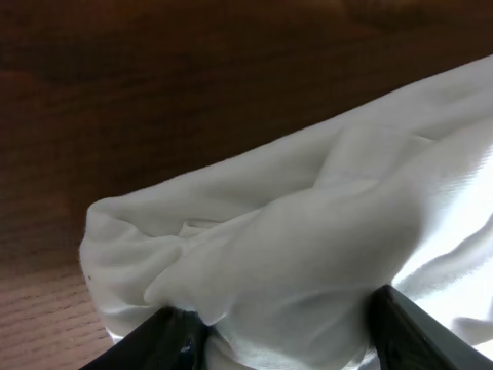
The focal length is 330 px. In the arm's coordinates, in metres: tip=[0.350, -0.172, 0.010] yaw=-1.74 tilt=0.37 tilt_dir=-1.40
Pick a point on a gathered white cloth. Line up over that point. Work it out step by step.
Gathered white cloth: pixel (438, 195)
Where the gripper would land: (285, 303)
Gap right in the picture ≈ 0.039 m
Gap up in the picture ≈ 0.032 m
Picture right, in the arm's axes = (cos(yaw), sin(yaw)) = (cos(-1.74), sin(-1.74)) = (-0.168, -0.986)
Picture up, in the arm's axes = (-sin(yaw), cos(yaw)) = (0.986, -0.168)
Move = gap right × picture right + gap up × picture up = 0.039 × (-0.168, -0.986) + 0.032 × (0.986, -0.168) = (0.025, -0.044) m
Goal = tip + move = (0.350, -0.172) + (0.025, -0.044) = (0.375, -0.216) m
Length of the move = √(0.025² + (-0.044)²) = 0.051 m
Lined up before the move (within 0.02 m)? 0.051 ≥ 0.02, so no
